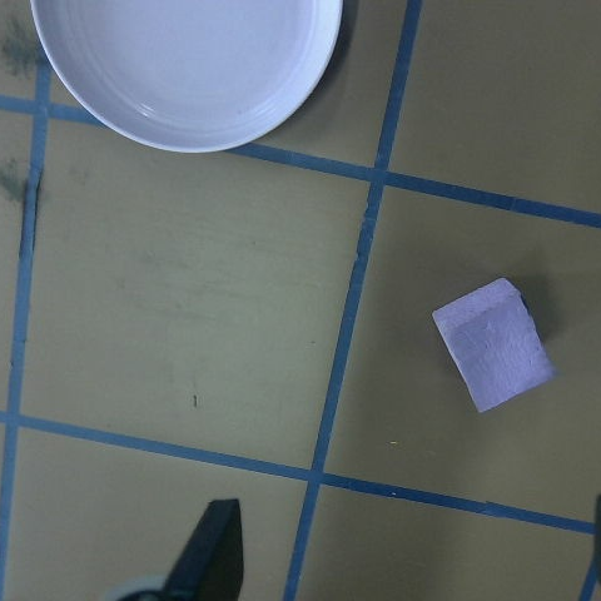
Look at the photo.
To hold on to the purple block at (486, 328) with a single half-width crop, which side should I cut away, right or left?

left

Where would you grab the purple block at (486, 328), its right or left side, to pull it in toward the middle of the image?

left

